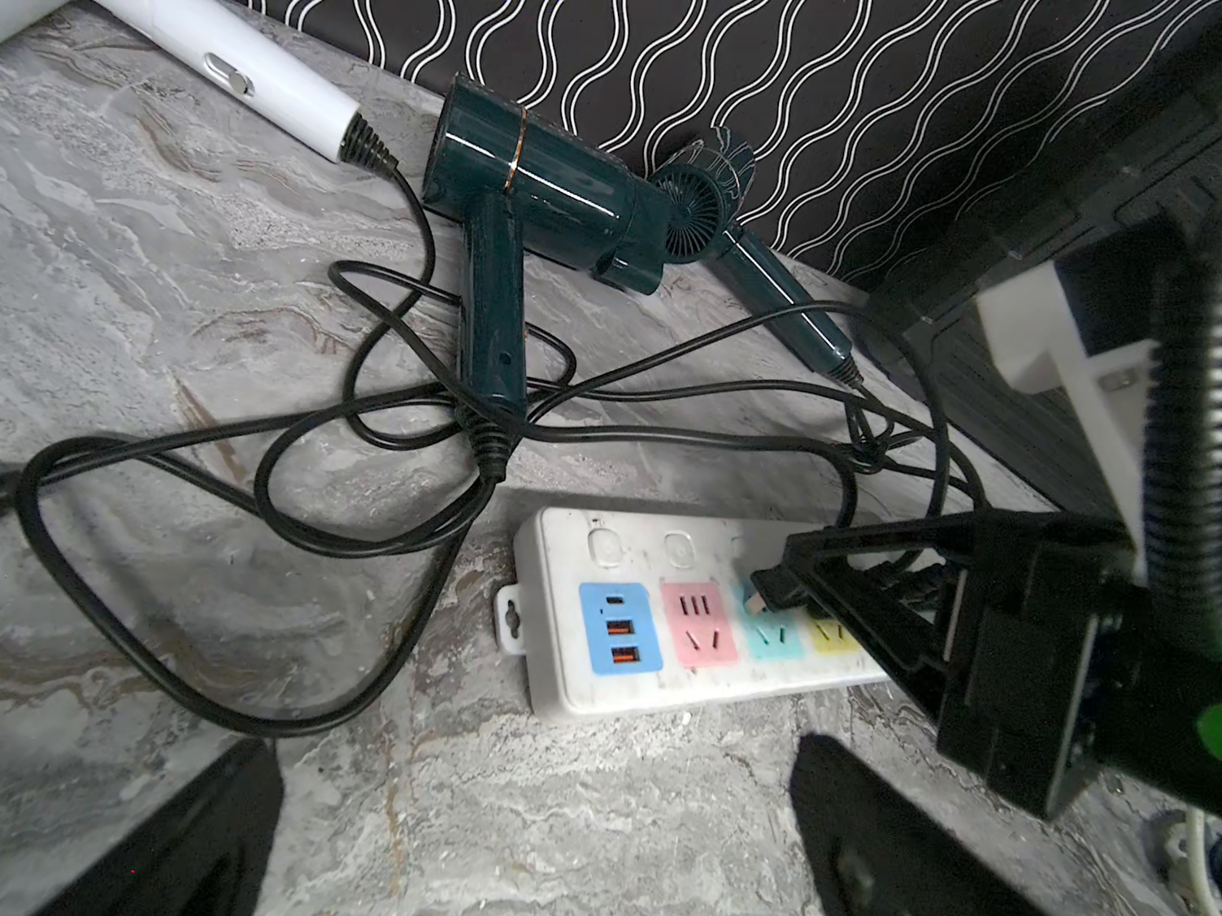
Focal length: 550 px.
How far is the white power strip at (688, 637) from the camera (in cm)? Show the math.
Physical size: about 7.8 cm
Edges: (674, 515), (697, 703)
Apparent size = sqrt((697 - 674)^2 + (703 - 515)^2) = 189 px
Depth = focal length * physical size / apparent size = 550 * 7.8 / 189 = 22.7 cm
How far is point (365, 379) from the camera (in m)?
0.257
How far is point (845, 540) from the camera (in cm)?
21.8
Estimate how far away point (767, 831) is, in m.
0.240
